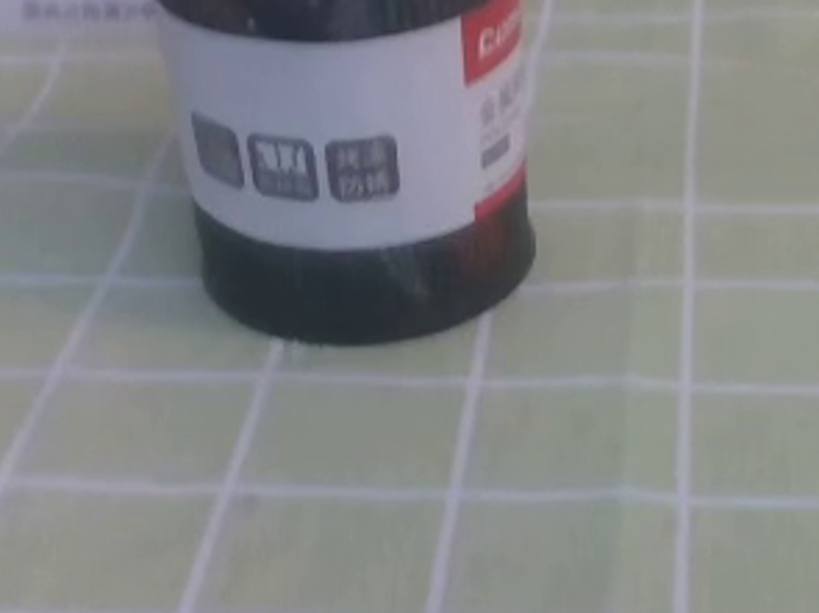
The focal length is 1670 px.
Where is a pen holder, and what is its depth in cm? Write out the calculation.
Pixel: (345, 70)
Edges: (178, 125), (519, 36)
Size in pixels = √((519 − 178)² + (125 − 36)²) = 352 px
True size ≈ 7.8 cm
Distance = focal length × true size / size in pixels = 1670 × 7.8 / 352 = 37.0 cm
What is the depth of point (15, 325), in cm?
39.6
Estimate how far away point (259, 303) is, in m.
0.388
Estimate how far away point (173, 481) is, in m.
0.350
